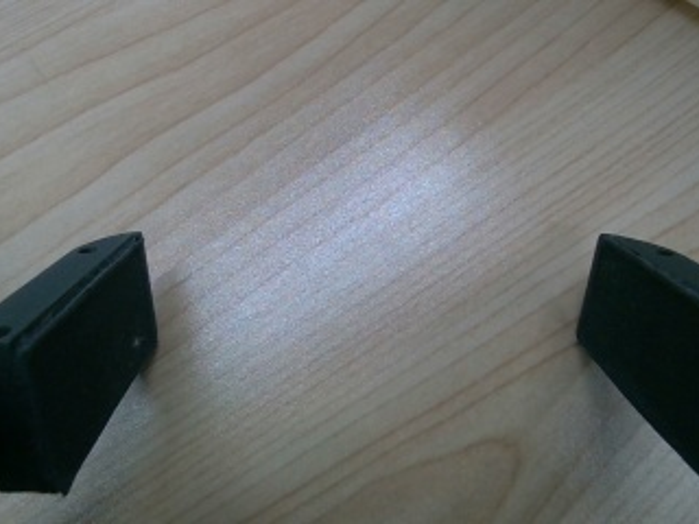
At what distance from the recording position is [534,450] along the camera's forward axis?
0.094 m

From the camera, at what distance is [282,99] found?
115 mm

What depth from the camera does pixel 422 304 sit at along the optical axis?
0.334 ft

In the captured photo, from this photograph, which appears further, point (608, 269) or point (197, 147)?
point (197, 147)

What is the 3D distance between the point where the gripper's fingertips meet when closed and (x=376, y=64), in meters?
0.057

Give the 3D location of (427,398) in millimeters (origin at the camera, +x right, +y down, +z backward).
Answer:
(16, 28, -96)

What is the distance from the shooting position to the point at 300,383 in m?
0.096

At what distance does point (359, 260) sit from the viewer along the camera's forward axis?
0.104m

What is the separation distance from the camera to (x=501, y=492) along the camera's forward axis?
0.301 ft

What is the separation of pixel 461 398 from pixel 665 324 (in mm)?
39

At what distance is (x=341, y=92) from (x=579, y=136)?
2.31 inches

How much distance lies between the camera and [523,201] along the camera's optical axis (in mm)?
110

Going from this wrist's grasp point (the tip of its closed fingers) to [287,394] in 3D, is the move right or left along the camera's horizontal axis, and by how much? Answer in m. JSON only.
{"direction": "left", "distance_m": 0.020}

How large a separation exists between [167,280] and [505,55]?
0.327 ft

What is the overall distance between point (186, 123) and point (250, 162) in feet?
0.062

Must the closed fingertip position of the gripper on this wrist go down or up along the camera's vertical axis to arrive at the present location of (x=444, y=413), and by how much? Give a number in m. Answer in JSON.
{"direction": "down", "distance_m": 0.024}

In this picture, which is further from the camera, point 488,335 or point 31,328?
point 488,335

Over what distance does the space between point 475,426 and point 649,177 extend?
0.072 metres

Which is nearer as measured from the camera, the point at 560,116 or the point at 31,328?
the point at 31,328

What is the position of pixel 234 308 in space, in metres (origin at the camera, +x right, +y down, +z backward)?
(-0.024, 0.010, -0.100)

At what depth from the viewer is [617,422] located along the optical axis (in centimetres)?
9.7

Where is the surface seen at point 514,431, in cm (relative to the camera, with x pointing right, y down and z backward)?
(3.3, 3.4, -9.5)

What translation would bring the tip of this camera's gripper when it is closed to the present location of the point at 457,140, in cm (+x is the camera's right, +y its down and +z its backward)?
(1.9, -3.5, -0.1)

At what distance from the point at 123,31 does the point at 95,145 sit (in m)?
0.033

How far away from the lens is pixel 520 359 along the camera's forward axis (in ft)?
0.326

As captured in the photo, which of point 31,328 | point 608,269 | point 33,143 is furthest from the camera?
point 33,143

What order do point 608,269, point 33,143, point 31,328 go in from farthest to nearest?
1. point 33,143
2. point 608,269
3. point 31,328
